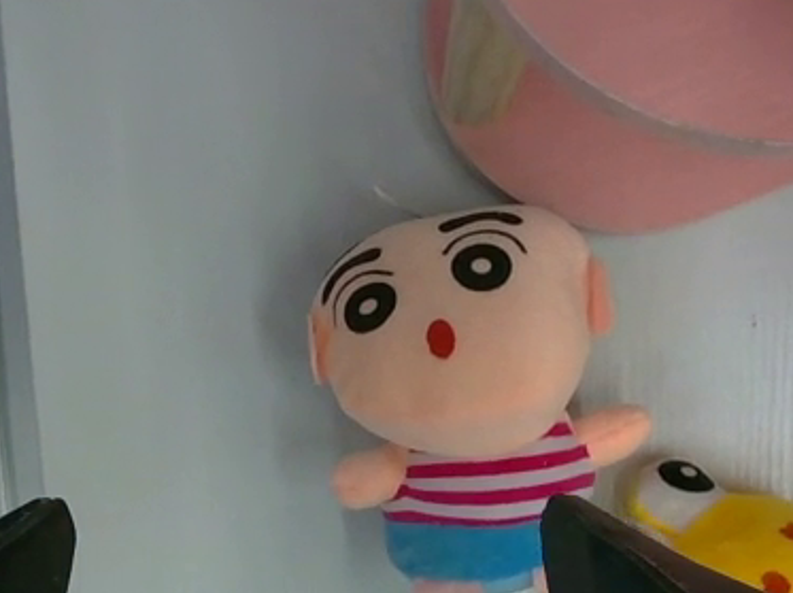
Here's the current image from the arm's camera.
- Judging by the photo, are the gripper fingertips left of the yellow doll at pixel 789,549 or right of it?
- Left.
- If the yellow doll at pixel 789,549 stays put, which way does the peach-headed doll at pixel 453,324 go to reach it, right or left?
- Right.
- The peach-headed doll at pixel 453,324 won't move. To reach it, does the yellow doll at pixel 789,549 go up or down in the image?
- Up.
